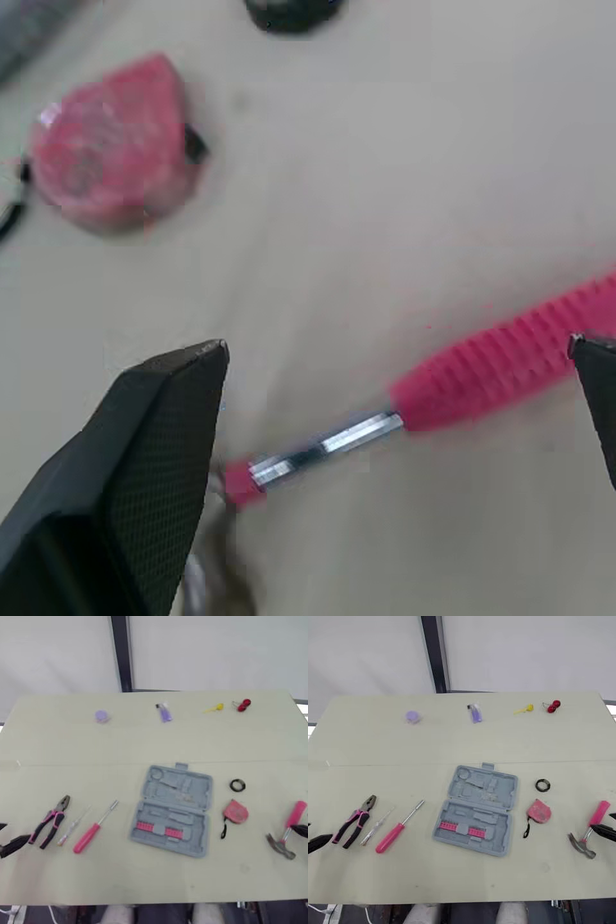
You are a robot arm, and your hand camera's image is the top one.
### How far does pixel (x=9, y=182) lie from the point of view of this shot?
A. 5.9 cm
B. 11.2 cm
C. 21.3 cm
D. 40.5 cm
C. 21.3 cm

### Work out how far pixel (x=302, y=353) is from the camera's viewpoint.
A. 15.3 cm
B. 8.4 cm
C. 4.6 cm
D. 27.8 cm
A. 15.3 cm

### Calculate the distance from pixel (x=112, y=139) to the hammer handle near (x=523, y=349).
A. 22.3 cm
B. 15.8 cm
B. 15.8 cm

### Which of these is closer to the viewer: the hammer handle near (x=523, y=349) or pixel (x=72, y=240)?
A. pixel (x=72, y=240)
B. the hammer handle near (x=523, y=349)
B. the hammer handle near (x=523, y=349)

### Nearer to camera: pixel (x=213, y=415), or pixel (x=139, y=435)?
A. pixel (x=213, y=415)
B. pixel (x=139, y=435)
B. pixel (x=139, y=435)

